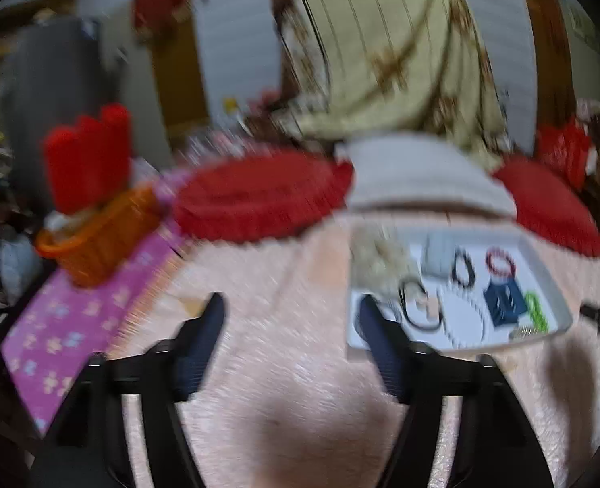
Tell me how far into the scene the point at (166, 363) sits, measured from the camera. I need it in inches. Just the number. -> 2.6
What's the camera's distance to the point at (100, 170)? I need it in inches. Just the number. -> 13.3
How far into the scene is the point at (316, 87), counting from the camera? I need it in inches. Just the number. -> 35.3
